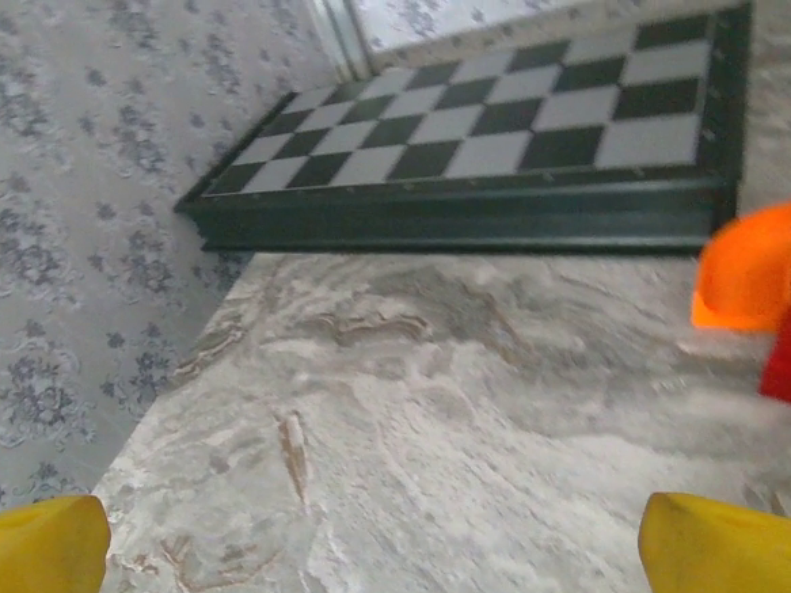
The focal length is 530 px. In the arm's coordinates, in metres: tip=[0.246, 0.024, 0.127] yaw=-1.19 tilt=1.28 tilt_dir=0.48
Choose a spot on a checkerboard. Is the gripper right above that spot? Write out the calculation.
Checkerboard: at (506, 129)
Going straight down, the gripper lands: below the image
Offset right in the image ~ 0.063 m
Offset up in the image ~ 0.260 m
Image right, in the arm's axes = (cos(yaw), sin(yaw)) = (cos(-1.19), sin(-1.19)) = (0.372, -0.928)
Image up, in the arm's axes = (-sin(yaw), cos(yaw)) = (0.928, 0.372)
Move = offset right * image right + offset up * image up = 0.063 * (0.372, -0.928) + 0.260 * (0.928, 0.372) = (0.265, 0.038) m
Goal = tip + move = (0.246, 0.024) + (0.265, 0.038) = (0.511, 0.062) m
Length of the move = sqrt(0.265**2 + 0.038**2) = 0.268 m
Lined up (within 0.02 m)? 0.268 >= 0.02, so no
